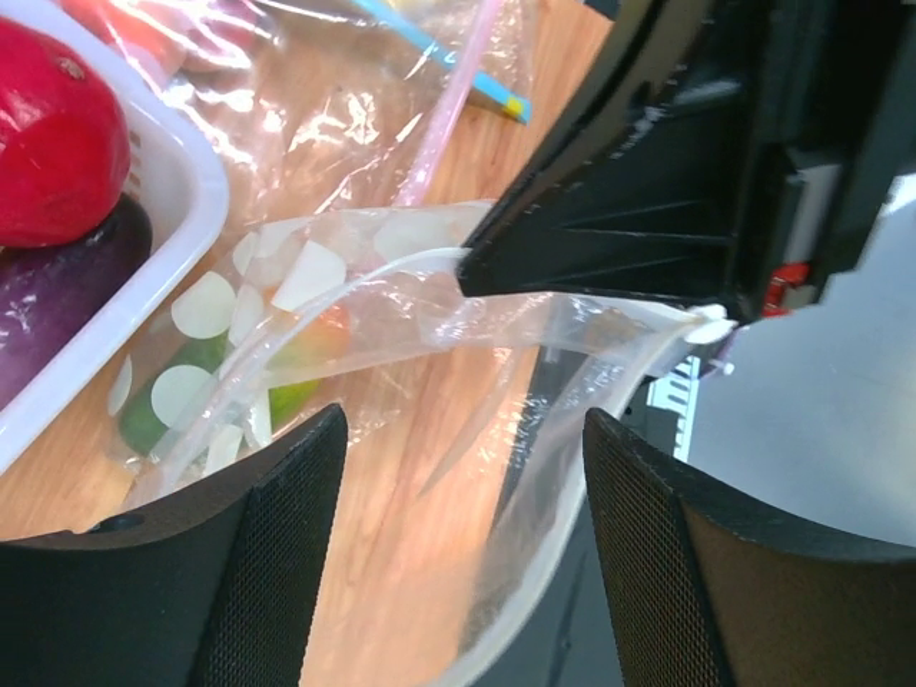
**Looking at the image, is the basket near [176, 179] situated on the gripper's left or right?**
left

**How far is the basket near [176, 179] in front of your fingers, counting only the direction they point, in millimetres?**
122 mm

